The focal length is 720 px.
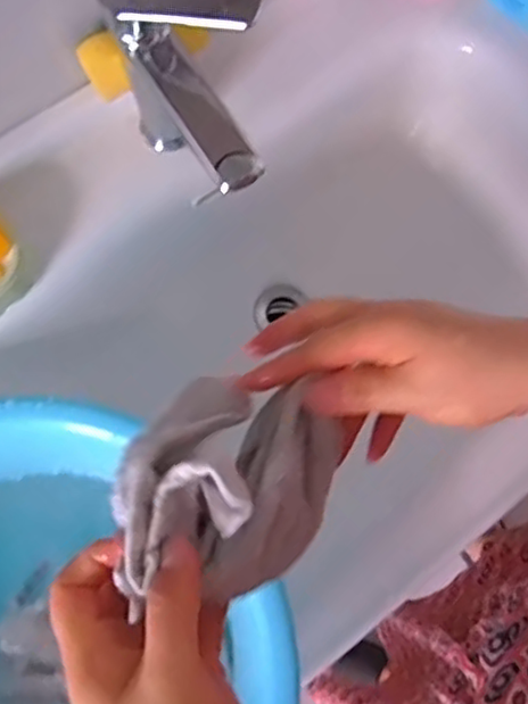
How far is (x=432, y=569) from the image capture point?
1.063 meters

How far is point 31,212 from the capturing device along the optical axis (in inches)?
26.13

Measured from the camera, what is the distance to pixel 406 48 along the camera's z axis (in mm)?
676

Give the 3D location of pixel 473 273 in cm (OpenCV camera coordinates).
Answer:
(22.6, -8.5, 75.3)

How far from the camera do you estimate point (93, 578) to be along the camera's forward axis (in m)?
0.348

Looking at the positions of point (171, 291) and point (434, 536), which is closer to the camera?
point (171, 291)

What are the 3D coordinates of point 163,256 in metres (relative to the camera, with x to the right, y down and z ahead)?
(-0.100, -0.098, 0.728)

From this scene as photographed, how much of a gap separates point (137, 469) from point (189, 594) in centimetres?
6.0

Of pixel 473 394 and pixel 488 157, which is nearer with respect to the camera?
pixel 473 394

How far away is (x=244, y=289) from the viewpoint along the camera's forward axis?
761 mm

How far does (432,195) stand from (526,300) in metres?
0.151

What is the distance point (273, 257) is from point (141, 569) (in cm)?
46.9

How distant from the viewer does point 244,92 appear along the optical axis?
2.289 feet

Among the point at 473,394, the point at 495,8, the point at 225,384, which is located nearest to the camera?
the point at 473,394

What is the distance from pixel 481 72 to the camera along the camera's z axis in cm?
67.1

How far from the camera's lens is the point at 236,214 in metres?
0.732

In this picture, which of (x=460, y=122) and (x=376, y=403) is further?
(x=460, y=122)

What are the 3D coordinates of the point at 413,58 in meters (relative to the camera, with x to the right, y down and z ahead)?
(0.148, -0.290, 0.680)

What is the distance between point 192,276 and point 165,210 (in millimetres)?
74

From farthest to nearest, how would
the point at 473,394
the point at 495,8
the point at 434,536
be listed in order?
the point at 434,536
the point at 495,8
the point at 473,394

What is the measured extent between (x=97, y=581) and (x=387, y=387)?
6.41 inches

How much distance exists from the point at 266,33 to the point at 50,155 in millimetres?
235

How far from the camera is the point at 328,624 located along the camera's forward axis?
3.304 feet
